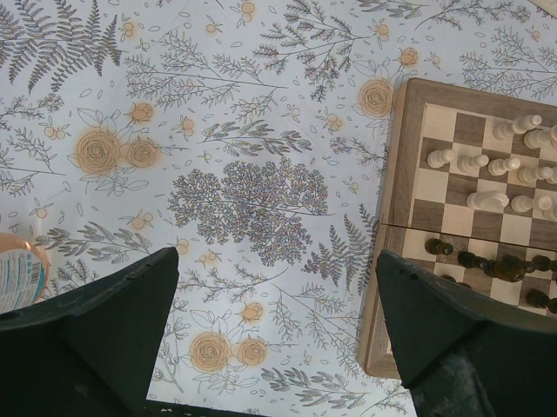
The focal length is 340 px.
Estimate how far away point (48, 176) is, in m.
0.317
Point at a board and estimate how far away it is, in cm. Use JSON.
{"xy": [438, 116], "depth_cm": 32.4}
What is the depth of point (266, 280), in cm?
33.4
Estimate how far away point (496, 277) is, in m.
0.326
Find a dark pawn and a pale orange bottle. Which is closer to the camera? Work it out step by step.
Dark pawn: pixel (436, 247), depth ≈ 31.3 cm
Pale orange bottle: pixel (23, 264), depth ≈ 27.6 cm
Compare the depths: 27.6 < 31.3
Closer: pale orange bottle
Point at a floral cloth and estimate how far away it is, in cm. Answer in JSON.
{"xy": [215, 129], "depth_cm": 33.0}
